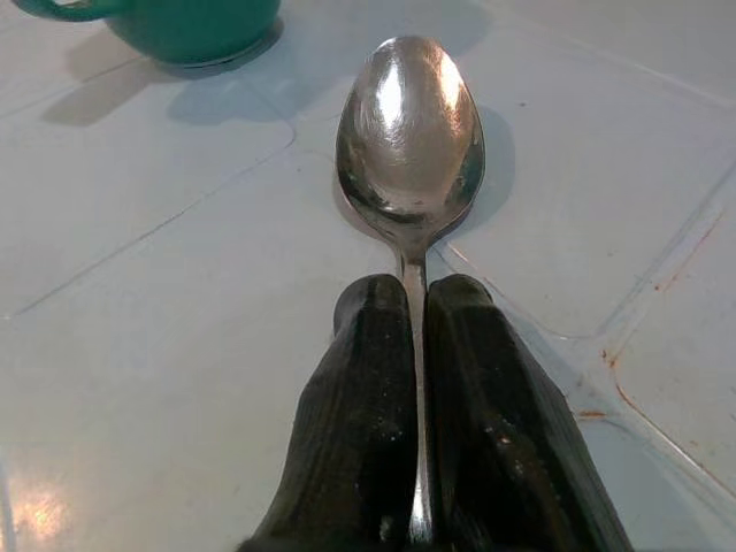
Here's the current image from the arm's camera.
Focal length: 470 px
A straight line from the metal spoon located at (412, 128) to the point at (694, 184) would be 8 cm long.
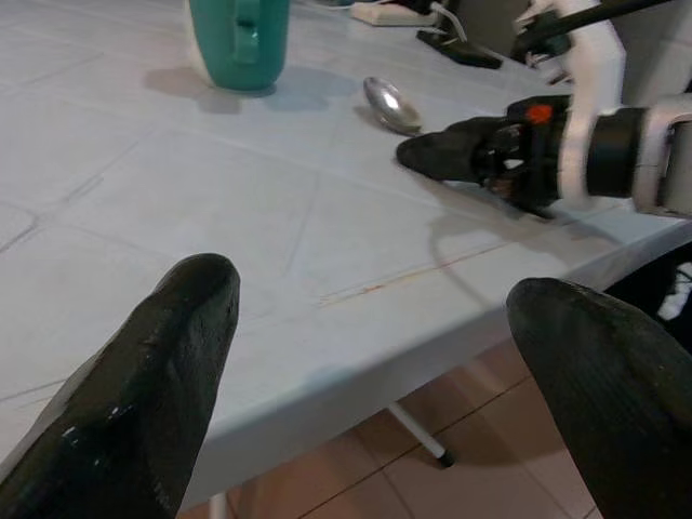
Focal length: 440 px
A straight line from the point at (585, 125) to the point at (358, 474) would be 83 cm long.
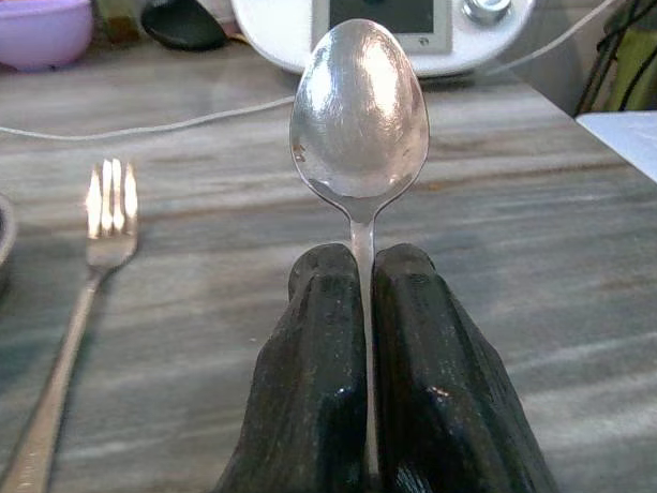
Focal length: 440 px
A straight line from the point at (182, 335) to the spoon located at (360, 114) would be 10 cm long.
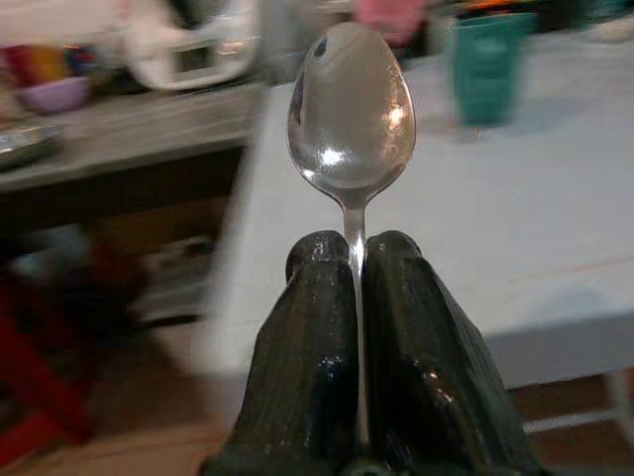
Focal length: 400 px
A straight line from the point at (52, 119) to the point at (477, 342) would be 112 cm long.
